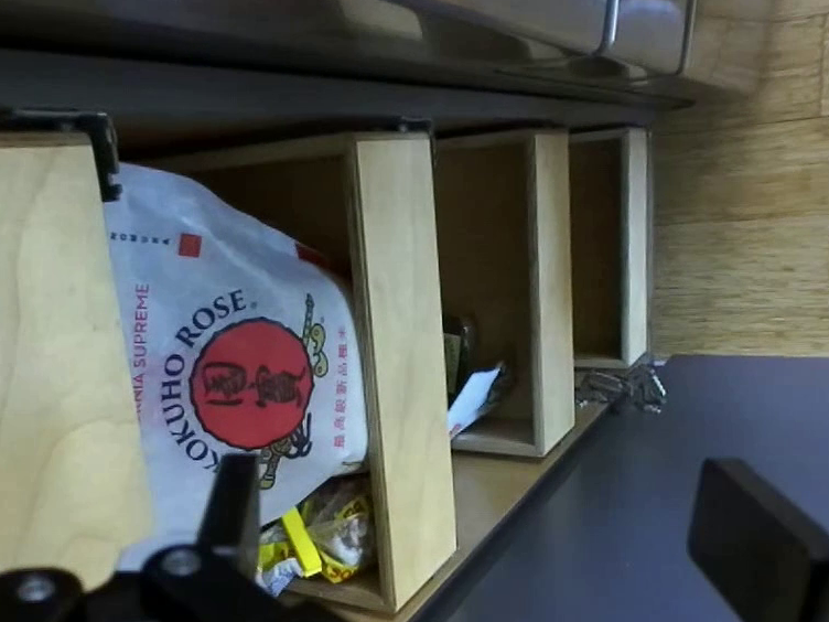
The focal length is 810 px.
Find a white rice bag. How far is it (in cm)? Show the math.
Location: (228, 361)
Endpoints: (216, 198), (270, 520)
Apparent span = √((270 − 216)² + (520 − 198)²) = 326 px
Actual span ≈ 20.1 cm
Depth = focal length × actual span / apparent span = 810 × 20.1 / 326 = 49.9 cm
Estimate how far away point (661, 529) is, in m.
0.68
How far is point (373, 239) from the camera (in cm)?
51.1
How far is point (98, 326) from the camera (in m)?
0.33
